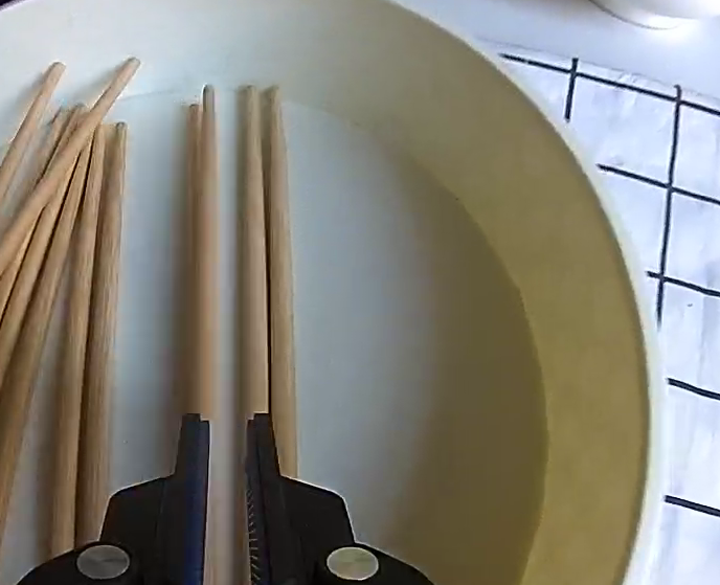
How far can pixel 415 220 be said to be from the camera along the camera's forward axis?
0.685 feet

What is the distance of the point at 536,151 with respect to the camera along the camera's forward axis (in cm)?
16.3

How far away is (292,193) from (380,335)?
0.194ft

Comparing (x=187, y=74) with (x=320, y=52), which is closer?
(x=320, y=52)

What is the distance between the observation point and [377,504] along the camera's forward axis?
0.553 feet

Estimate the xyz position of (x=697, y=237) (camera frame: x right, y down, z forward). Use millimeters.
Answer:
(134, -21, 227)

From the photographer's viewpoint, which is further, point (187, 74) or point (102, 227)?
point (187, 74)

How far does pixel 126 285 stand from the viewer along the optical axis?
7.95 inches

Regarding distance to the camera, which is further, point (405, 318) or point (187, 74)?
point (187, 74)

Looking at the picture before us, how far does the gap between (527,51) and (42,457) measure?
241 millimetres

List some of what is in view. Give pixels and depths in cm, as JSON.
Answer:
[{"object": "plate", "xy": [598, 331], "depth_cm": 14.8}]

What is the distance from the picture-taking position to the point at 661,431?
118 mm

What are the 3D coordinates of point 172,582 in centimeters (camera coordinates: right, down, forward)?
(-2.3, 3.8, 7.5)

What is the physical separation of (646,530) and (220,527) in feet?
0.364

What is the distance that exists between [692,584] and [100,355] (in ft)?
0.673

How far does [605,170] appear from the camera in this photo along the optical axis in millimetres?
240

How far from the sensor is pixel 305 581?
0.260 feet

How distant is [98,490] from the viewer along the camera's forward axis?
0.550 ft
